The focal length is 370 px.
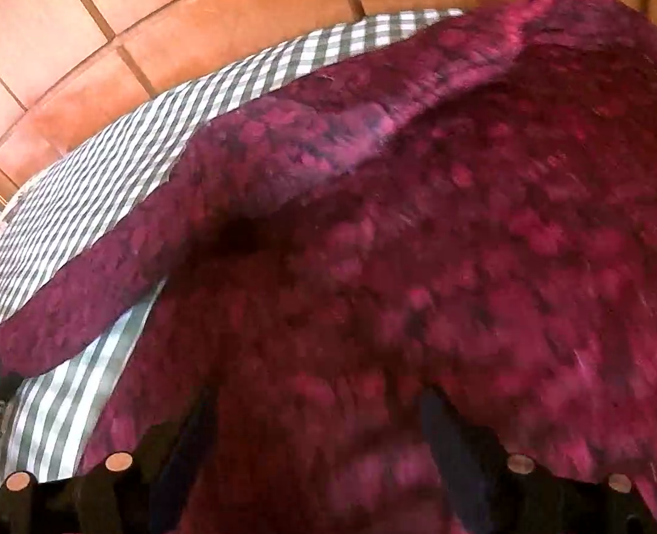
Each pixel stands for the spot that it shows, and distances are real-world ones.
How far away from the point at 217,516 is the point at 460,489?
110 millimetres

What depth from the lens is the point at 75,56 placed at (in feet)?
1.681

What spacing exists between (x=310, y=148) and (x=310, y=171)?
0.015 meters

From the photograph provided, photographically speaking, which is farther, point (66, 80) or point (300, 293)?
point (66, 80)

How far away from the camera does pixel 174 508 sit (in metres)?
0.069

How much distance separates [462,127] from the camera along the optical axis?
0.752 ft

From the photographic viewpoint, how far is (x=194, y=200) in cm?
24.6

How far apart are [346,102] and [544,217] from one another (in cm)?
14.6

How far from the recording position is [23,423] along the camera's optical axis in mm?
236

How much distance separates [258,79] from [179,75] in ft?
0.899

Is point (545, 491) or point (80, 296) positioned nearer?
point (545, 491)

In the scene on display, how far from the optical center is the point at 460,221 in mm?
188

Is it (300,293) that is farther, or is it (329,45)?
(329,45)

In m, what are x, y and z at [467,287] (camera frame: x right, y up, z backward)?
(0.065, -0.009, -0.167)

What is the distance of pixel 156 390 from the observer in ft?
0.604

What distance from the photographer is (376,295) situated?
18.0 cm

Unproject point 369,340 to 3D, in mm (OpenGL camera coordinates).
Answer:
(19, -33, -166)

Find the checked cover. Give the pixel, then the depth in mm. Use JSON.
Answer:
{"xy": [74, 183], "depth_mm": 463}
